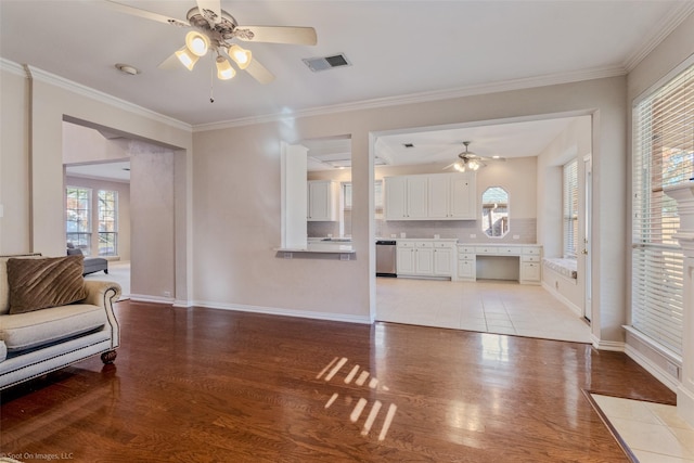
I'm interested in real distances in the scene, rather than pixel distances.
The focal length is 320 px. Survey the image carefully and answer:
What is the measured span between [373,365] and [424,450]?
1.06 meters

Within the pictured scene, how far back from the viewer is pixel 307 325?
12.8 ft

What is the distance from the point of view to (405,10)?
2.23 metres

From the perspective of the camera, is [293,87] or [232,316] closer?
[293,87]

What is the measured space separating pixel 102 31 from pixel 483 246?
671 centimetres

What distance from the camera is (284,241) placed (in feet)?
14.7

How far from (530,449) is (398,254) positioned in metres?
5.71

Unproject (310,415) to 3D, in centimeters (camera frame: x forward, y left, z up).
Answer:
(204, 23, -118)

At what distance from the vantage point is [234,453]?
1711mm

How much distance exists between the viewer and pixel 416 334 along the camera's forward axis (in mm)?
3555

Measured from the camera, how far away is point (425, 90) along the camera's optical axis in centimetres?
354

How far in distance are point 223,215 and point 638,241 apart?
478 cm

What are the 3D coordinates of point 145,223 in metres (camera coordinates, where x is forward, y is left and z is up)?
(5.18, 3.26, 0.12)

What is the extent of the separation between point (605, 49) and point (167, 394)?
446 centimetres

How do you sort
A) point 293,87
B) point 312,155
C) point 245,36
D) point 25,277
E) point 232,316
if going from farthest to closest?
point 312,155, point 232,316, point 293,87, point 25,277, point 245,36

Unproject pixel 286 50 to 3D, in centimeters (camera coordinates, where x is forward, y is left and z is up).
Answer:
(272, 51, 155)

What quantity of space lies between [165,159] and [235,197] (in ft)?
4.93

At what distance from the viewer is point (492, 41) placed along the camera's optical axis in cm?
260

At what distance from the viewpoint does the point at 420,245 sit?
7219mm

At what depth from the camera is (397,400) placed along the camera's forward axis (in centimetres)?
221

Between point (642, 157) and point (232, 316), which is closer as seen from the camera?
point (642, 157)

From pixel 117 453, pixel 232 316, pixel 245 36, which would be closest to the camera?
pixel 117 453

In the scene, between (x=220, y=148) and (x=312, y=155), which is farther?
(x=312, y=155)
